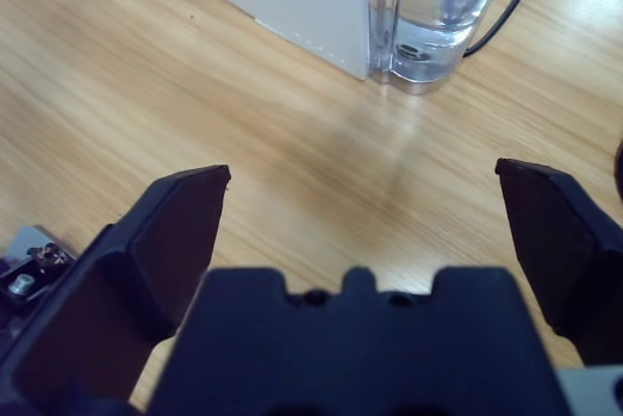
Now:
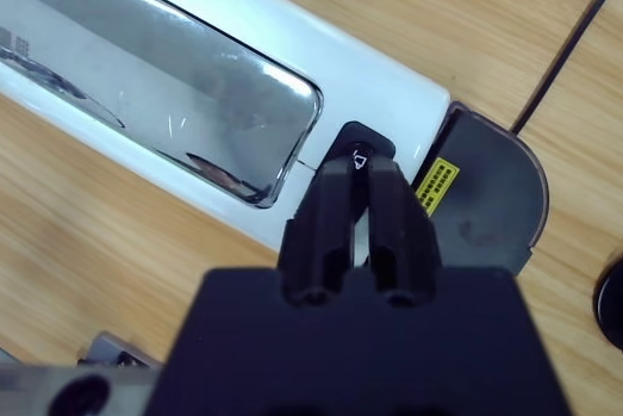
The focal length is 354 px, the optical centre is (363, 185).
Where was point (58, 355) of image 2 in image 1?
out of view
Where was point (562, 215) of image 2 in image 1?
[569, 86]
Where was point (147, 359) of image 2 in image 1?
[80, 259]
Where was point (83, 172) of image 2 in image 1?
[69, 44]
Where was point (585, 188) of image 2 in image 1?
[586, 60]
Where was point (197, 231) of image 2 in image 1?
[177, 103]
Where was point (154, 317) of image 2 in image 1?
[103, 205]
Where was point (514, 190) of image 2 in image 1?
out of view
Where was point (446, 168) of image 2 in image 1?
out of view
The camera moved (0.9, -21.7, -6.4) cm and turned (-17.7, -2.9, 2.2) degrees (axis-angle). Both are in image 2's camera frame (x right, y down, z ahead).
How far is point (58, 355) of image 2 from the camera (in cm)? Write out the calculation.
Same point in image 1: out of view, so can't triangulate
Estimated depth ≈ 40.7 cm
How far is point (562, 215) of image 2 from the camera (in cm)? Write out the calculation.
Same point in image 1: (569, 86)
Lens distortion: small
Corrected for the turn = (569, 86) rotated by (17.7, 2.9, -2.2) degrees = (623, -65)
Shift in y = -65 − 215 = -280 px
Pixels from centre = -65 − 185 = -250 px
Depth = (focal length × move down − pixels from centre × move ahead) / shift = (354 × (-21.7) − (-250) × (-6.4)) / (-280) = (-7681.8 − 1600) / (-280) = -9281.8 / (-280) = 33.1 cm
